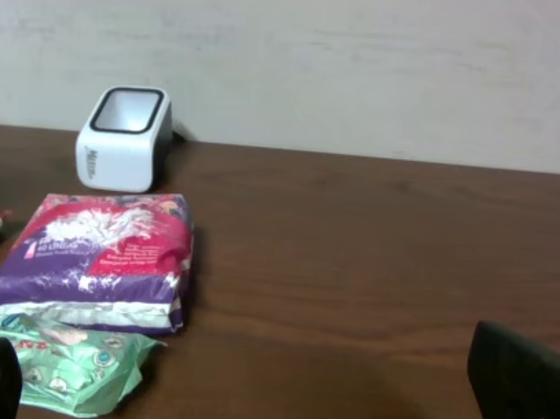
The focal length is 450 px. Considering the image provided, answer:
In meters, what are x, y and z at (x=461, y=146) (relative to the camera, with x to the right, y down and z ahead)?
(0.234, -0.082, 0.605)

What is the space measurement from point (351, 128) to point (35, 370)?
0.475m

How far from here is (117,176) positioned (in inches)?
18.84

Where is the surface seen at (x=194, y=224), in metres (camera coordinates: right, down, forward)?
(-0.087, 0.015, 0.445)

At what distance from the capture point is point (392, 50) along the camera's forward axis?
553mm

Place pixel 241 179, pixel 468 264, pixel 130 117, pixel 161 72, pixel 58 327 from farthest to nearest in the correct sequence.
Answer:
1. pixel 161 72
2. pixel 241 179
3. pixel 130 117
4. pixel 468 264
5. pixel 58 327

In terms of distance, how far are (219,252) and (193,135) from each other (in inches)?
10.69

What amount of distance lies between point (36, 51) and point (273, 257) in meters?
0.459

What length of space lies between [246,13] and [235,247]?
30.4cm

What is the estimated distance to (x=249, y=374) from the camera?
29.6cm

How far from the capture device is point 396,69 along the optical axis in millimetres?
563

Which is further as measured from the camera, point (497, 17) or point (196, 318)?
point (497, 17)

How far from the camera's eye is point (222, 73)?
0.582 metres

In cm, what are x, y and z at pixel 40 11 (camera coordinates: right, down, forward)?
(-31.7, -26.3, 55.9)

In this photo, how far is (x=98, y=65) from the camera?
58.8 cm

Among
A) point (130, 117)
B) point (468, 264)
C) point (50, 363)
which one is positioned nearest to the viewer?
point (50, 363)

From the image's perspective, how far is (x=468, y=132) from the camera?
596mm

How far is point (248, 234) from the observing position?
1.438 feet

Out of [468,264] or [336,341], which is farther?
[468,264]

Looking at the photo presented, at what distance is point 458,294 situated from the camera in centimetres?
38.5

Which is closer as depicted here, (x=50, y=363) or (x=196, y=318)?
(x=50, y=363)

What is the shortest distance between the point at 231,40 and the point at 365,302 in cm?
37.1

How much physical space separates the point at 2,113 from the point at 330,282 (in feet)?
1.864
